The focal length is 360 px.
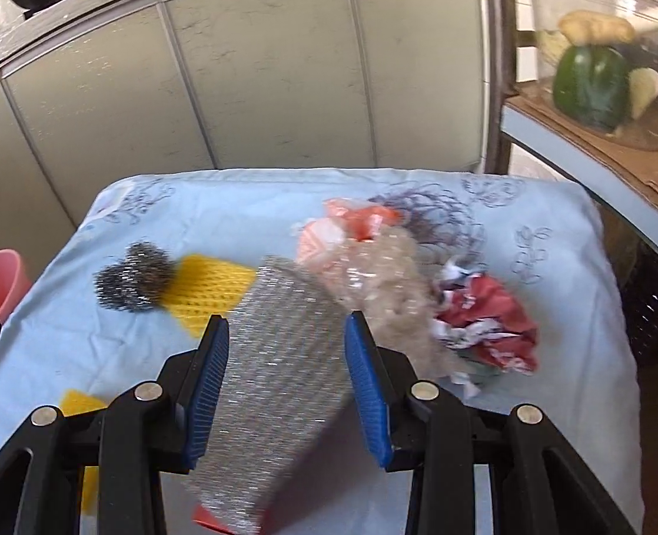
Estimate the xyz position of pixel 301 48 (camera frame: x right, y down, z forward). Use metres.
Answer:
(-0.049, -0.472, 0.683)

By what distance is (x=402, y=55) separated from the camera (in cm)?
76.6

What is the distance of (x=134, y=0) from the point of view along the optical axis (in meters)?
0.489

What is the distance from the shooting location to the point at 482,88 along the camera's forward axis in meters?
0.903

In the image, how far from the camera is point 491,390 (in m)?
0.186

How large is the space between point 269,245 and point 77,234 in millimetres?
230

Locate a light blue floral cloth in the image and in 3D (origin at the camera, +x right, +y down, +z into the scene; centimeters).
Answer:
[550, 266], at (16.0, 0.3, 22.7)

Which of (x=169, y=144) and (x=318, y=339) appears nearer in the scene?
(x=318, y=339)

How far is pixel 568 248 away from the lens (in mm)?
228

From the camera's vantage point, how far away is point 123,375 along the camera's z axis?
22.2cm

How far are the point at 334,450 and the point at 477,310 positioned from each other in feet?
0.343

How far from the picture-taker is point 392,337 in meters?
0.174

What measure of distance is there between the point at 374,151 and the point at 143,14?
66.0cm

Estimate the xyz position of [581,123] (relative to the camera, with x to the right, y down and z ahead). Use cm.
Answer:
(26.5, -13.5, 28.4)

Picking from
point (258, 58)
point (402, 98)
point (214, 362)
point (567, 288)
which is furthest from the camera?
point (402, 98)

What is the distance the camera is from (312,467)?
0.561ft

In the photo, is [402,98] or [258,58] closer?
[258,58]

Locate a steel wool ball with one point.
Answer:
(135, 280)

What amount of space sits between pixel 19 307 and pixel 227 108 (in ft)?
2.005
